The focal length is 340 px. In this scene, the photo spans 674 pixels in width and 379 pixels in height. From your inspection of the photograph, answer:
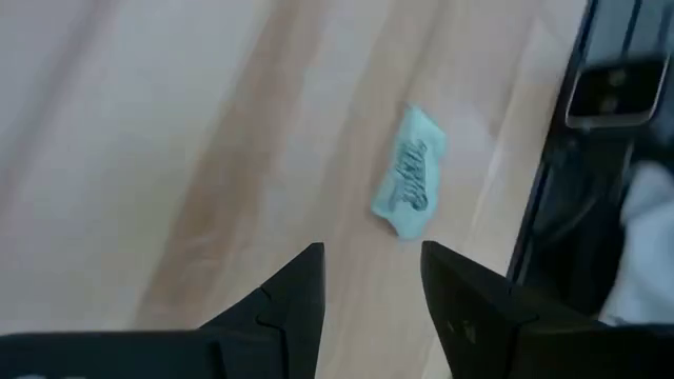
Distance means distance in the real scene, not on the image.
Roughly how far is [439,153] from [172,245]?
0.143m

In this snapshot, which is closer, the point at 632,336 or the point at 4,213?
the point at 632,336

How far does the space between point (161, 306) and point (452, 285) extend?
101 mm

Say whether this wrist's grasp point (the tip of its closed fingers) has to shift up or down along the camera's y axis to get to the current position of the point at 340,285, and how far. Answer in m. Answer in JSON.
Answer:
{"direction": "down", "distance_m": 0.025}

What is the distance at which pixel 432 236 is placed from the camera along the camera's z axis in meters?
0.193

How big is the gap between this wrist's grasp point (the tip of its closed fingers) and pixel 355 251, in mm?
57

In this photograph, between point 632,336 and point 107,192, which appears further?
point 107,192

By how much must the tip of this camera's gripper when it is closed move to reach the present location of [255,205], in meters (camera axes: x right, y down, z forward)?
(-0.044, -0.014, 0.029)

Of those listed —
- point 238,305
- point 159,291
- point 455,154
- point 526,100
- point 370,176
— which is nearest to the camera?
point 238,305

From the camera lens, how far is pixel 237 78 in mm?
133

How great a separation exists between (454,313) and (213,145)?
0.331ft

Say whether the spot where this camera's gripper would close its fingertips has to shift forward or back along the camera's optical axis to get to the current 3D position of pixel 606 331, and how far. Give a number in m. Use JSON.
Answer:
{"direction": "back", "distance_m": 0.069}

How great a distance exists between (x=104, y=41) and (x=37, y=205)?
2.21 inches

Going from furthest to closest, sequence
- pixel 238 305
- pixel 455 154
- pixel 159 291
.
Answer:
pixel 455 154
pixel 159 291
pixel 238 305

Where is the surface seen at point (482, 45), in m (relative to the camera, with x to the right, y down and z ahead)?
(0.089, -0.092, 0.210)

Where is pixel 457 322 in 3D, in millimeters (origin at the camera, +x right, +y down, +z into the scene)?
(28, 31, 81)

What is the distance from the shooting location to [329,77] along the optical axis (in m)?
0.154

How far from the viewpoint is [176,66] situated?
12.2 centimetres

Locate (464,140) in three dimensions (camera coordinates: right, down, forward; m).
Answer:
(0.075, -0.032, 0.205)

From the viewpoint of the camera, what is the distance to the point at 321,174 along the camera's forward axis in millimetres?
154

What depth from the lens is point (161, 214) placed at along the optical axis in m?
0.121

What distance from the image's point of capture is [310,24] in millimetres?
148

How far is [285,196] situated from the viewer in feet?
0.478

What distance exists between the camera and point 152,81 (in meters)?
0.118

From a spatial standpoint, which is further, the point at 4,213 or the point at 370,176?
the point at 370,176

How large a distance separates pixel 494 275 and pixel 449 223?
12.4 centimetres

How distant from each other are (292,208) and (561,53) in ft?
0.823
